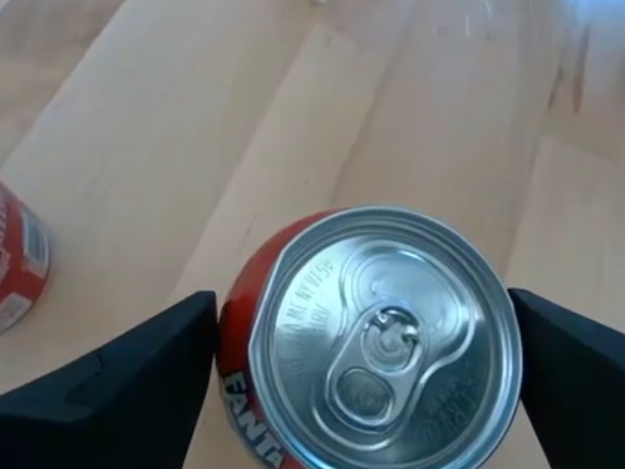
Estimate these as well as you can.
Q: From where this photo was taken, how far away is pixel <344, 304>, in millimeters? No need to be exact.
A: 97
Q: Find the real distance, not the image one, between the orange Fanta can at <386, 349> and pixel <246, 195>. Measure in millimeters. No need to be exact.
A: 142
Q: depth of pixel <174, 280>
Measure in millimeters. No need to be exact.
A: 207
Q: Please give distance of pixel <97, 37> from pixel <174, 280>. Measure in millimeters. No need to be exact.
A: 130
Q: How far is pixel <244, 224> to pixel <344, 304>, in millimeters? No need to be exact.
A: 130
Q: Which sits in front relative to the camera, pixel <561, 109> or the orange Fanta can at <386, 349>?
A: orange Fanta can at <386, 349>
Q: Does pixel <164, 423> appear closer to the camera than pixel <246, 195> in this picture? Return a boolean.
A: true
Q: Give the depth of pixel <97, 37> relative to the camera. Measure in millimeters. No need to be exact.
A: 236
